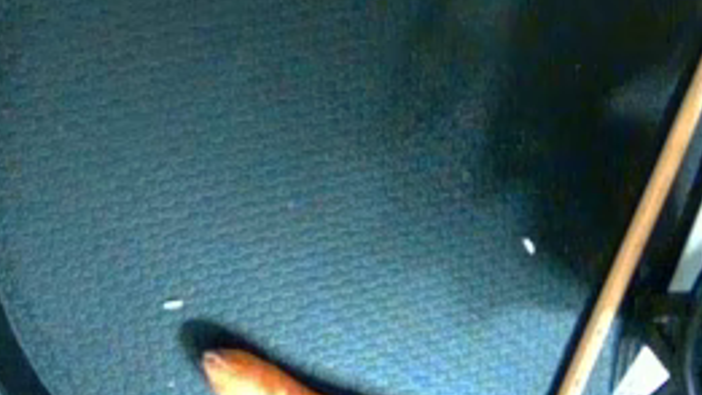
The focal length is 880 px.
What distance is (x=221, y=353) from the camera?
0.306 metres

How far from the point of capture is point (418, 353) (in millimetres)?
350

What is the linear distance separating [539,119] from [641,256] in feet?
0.269

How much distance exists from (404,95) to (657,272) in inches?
5.76

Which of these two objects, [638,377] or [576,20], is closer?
[576,20]

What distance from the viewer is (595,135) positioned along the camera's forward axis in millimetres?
362

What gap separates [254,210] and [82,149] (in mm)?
64

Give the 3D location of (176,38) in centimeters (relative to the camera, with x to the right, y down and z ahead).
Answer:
(-5.6, -5.0, 27.3)

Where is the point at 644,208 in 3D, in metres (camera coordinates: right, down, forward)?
(0.114, 0.004, 0.372)

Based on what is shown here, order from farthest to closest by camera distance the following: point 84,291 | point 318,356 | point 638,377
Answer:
point 638,377, point 318,356, point 84,291

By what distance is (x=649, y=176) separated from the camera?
1.223 feet

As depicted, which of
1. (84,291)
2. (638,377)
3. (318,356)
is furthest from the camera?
(638,377)

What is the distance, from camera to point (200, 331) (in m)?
0.304

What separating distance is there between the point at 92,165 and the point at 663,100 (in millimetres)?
230

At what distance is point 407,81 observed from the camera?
0.316 m

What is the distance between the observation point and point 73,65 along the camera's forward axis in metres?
0.259

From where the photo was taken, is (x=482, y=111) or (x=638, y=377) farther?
(x=638, y=377)

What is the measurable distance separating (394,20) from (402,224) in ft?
0.245

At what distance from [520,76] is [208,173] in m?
0.124

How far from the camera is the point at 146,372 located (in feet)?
0.976

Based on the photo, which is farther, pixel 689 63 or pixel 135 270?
pixel 689 63

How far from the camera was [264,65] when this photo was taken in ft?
0.948

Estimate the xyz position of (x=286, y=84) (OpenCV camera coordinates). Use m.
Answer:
(-0.023, -0.038, 0.294)
